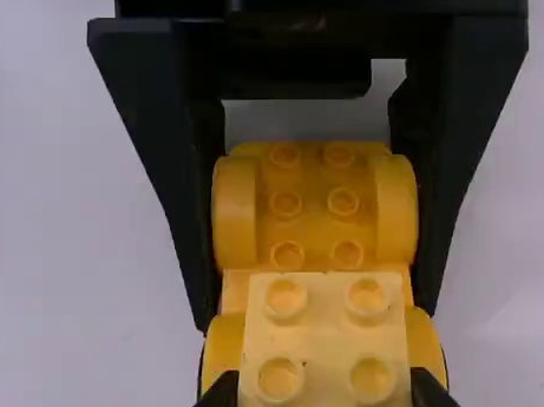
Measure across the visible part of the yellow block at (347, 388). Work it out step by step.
Physical size ≈ 3.1 cm
Edge pixels: (240, 388), (408, 388)
Size in the image = 408 − 240 = 168 px
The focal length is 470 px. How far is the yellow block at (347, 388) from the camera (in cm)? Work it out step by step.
Depth = focal length × physical size / size in the image = 470 × 3.1 / 168 = 8.7 cm
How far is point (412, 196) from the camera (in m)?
0.12
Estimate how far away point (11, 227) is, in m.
0.15
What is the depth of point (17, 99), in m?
0.18
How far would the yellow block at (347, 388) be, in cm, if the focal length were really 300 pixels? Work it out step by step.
Depth = focal length × physical size / size in the image = 300 × 3.1 / 168 = 5.5 cm
